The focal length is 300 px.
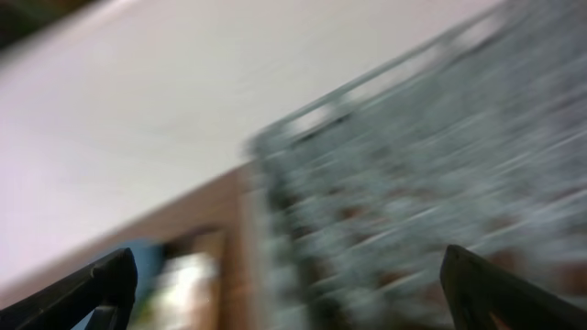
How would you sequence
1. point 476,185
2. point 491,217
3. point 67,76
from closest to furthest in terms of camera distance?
point 491,217 → point 476,185 → point 67,76

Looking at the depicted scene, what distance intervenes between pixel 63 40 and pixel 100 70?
0.069 meters

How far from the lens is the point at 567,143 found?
0.914ft

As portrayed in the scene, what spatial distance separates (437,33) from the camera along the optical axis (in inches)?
22.36

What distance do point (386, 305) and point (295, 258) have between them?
93 millimetres

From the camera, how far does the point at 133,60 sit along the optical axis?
0.528m

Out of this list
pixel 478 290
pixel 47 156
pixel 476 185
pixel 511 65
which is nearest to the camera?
pixel 478 290

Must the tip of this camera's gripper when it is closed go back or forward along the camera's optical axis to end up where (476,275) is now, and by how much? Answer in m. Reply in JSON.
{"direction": "back", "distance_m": 0.017}

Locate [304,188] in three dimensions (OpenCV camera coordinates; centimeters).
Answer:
(1.9, 3.5, 42.0)

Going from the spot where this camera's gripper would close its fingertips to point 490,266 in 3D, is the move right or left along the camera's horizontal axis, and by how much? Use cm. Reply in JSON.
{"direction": "right", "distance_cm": 5.3}

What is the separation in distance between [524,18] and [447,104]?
0.169 metres

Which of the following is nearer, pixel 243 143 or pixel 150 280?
pixel 150 280

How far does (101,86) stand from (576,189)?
671 millimetres

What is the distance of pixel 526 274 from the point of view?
0.211 m

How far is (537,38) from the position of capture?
39.6cm

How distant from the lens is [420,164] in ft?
1.139

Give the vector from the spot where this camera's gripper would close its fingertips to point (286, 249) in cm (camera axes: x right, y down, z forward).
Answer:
(-0.4, 4.7, 19.0)

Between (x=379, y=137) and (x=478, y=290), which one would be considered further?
(x=379, y=137)

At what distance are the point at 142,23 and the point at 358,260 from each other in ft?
1.682

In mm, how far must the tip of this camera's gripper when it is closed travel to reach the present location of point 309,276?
211

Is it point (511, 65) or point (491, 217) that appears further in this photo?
point (511, 65)

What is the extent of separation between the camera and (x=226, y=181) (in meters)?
0.601

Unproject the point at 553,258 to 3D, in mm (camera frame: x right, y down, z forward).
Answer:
(188, 67, 210)

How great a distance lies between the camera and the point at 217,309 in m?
0.334

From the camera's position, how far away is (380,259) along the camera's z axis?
0.271m

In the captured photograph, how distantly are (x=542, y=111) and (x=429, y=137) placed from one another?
4.60 inches

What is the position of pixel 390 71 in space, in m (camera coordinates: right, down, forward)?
(0.148, -0.138, 0.442)
